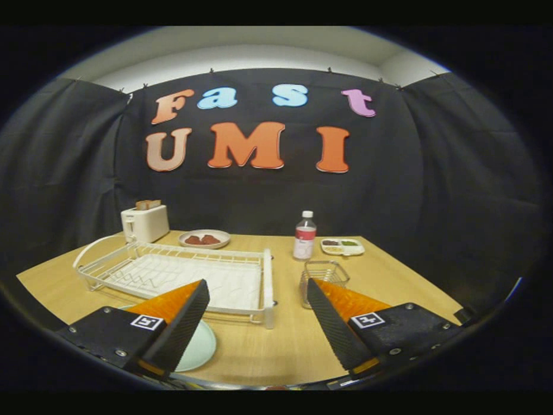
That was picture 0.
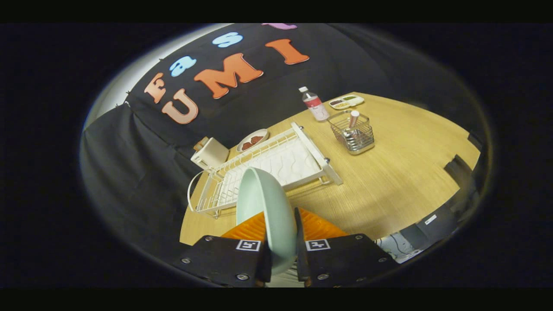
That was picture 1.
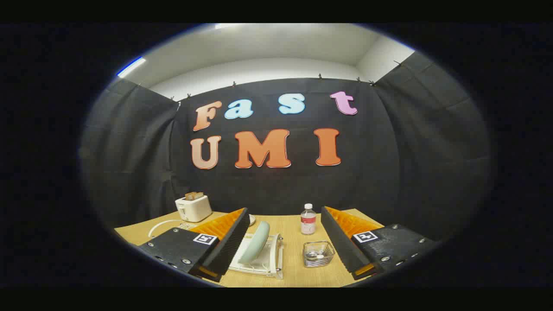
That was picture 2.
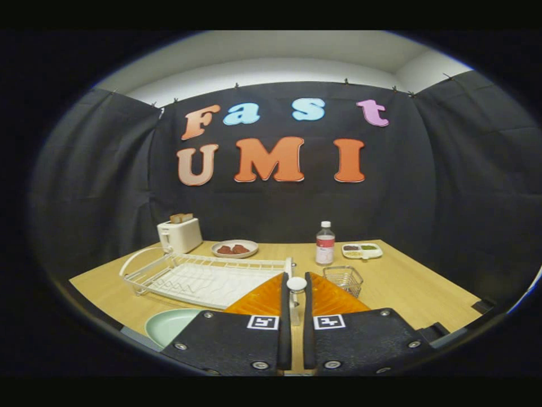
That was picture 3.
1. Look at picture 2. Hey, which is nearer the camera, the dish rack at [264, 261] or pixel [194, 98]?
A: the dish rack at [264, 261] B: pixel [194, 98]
A
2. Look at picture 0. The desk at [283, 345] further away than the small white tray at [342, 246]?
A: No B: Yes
A
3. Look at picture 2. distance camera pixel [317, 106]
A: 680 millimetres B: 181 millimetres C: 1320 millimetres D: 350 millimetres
A
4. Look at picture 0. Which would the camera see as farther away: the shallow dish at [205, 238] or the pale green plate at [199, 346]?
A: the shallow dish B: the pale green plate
A
